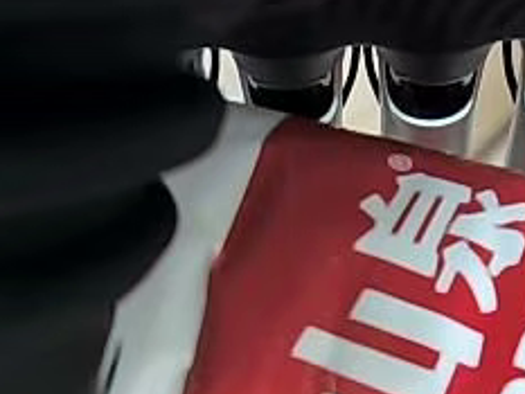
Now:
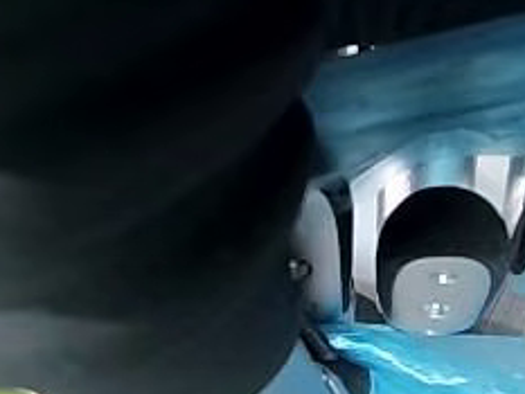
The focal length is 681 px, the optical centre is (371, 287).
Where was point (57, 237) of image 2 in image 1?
on the gripper
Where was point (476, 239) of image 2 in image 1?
moved
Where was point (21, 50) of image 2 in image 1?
on the gripper
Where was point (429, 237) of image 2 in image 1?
moved
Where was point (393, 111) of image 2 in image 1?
moved
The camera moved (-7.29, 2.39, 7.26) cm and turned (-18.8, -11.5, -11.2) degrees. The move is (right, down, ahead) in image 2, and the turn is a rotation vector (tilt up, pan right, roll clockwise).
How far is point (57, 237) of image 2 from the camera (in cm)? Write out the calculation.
In image 1: it moves with the camera, so can't triangulate
Estimated depth ~ 5.4 cm
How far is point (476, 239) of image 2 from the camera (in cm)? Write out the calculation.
In image 1: it moved, so can't triangulate
Estimated depth ~ 11.9 cm
